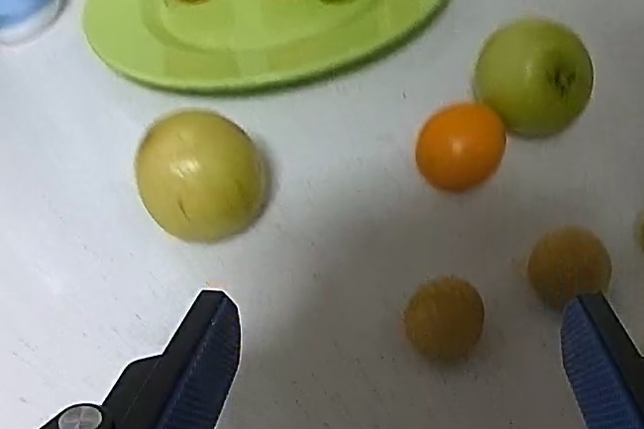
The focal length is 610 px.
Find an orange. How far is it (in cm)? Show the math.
Location: (459, 150)
Edges: (418, 168), (504, 125)
Size in the image = √((504 - 418)² + (168 - 125)²) = 96 px
Physical size ≈ 3.8 cm
Distance = focal length · physical size / size in the image = 610 · 3.8 / 96 = 24.1 cm
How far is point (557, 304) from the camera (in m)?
0.199
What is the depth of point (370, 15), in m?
0.314
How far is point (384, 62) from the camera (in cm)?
30.2
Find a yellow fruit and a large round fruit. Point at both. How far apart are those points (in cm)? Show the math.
Yellow fruit: at (569, 262), depth ≈ 19.4 cm
Large round fruit: at (200, 167), depth ≈ 20.4 cm
Offset across the image ≈ 12.9 cm
Depth offset = 20.4 - 19.4 = 1.0 cm
Total distance = √(offset across the image² + depth offset²) = √(12.9² + 1.0²) = 12.9 cm
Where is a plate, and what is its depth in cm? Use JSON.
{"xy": [239, 39], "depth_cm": 31.4}
